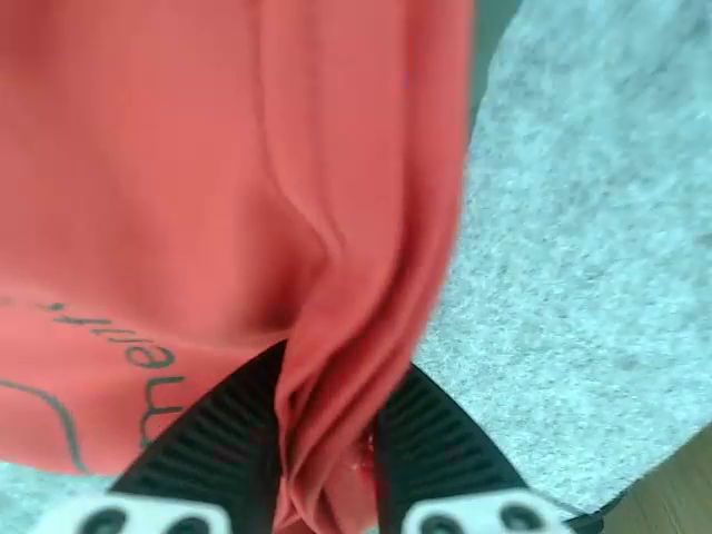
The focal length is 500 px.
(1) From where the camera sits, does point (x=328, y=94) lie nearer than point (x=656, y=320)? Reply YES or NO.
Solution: YES
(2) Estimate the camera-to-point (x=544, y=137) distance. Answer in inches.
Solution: 5.1 in
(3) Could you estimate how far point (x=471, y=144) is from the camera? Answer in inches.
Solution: 5.1 in
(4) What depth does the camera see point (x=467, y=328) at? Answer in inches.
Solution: 6.4 in
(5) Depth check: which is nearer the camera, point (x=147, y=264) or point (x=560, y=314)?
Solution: point (x=147, y=264)
